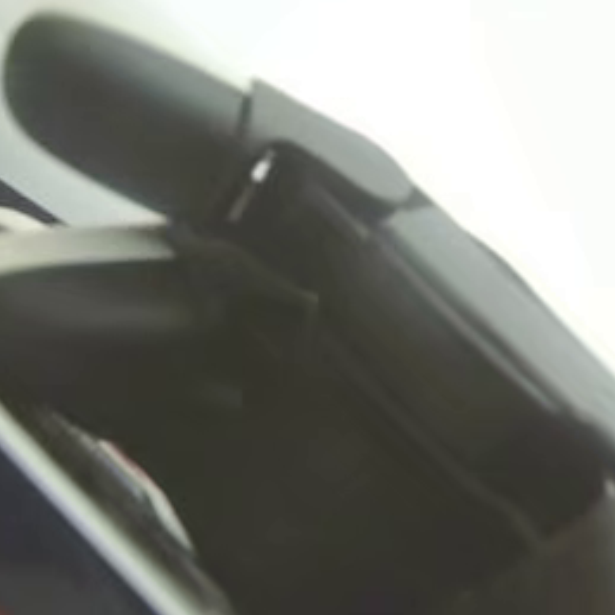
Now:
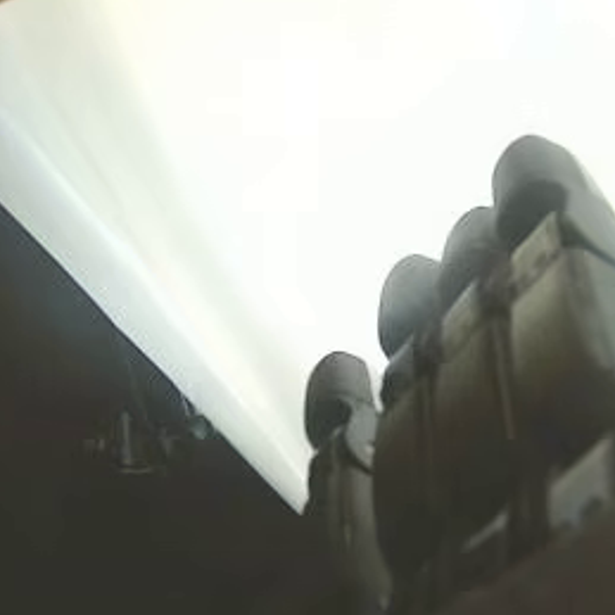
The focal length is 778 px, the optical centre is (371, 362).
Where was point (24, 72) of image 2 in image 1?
out of view
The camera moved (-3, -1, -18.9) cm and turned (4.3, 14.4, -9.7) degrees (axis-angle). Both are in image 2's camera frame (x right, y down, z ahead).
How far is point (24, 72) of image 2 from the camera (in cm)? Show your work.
Same point in image 1: out of view, so can't triangulate
Depth by eye ~ 47.1 cm
